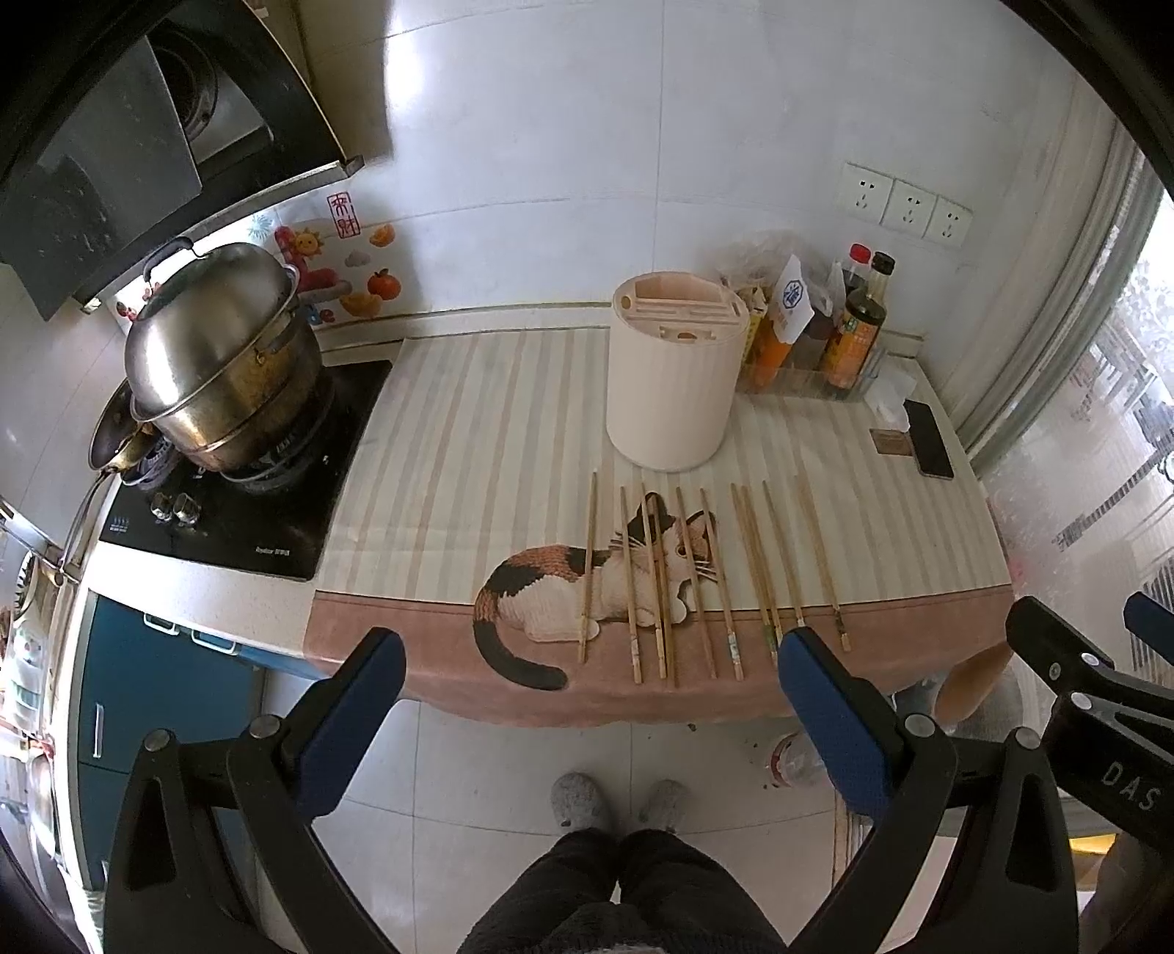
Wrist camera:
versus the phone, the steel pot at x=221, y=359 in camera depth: closer
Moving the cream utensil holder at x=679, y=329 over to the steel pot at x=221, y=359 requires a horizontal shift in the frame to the left.
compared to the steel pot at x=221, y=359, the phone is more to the right in this shot.
